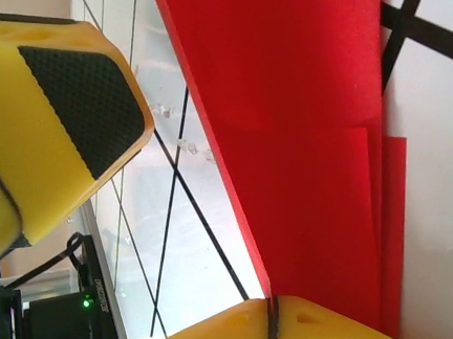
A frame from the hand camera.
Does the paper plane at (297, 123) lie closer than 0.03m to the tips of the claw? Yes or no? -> no
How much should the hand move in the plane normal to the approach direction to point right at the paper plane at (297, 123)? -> right 0.005m, up 0.040m
